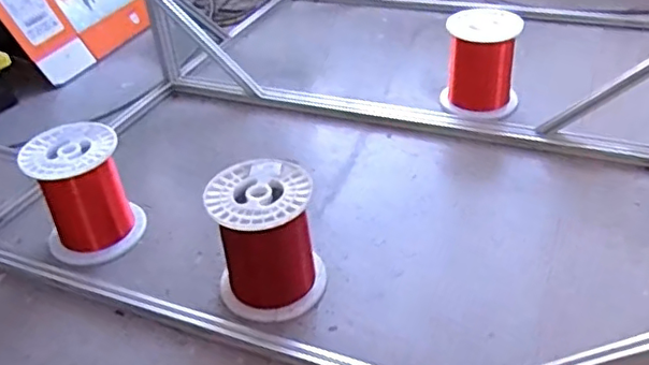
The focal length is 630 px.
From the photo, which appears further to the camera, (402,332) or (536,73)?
(536,73)

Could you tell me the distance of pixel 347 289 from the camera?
1233mm

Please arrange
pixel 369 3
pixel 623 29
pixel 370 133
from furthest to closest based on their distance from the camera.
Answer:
1. pixel 369 3
2. pixel 623 29
3. pixel 370 133

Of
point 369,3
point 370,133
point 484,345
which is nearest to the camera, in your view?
point 484,345

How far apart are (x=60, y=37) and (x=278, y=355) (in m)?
1.42

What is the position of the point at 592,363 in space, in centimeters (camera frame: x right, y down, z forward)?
(34.8, 23.5, 82.2)

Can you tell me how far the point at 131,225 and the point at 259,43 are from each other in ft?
3.11

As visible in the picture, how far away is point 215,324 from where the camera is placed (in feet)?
4.02

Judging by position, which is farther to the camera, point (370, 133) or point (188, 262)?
point (370, 133)

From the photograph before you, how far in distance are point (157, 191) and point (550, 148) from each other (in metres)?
0.98

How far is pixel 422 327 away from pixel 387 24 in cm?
134.6

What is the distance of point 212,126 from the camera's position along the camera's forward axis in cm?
177.9

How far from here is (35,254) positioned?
139.0 centimetres

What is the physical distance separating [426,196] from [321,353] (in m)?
0.48

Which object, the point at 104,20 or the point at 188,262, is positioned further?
the point at 104,20

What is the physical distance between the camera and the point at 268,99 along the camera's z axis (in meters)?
1.81

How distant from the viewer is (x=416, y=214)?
1407 millimetres

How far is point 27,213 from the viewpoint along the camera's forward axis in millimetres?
1476

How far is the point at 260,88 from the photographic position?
1.85 meters

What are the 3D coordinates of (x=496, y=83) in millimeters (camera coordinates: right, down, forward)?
(458, -264, 1682)

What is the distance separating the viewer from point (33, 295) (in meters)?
1.26

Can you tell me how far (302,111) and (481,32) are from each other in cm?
52.3

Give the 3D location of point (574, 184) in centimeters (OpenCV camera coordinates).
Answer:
(57.3, 0.4, 145.2)
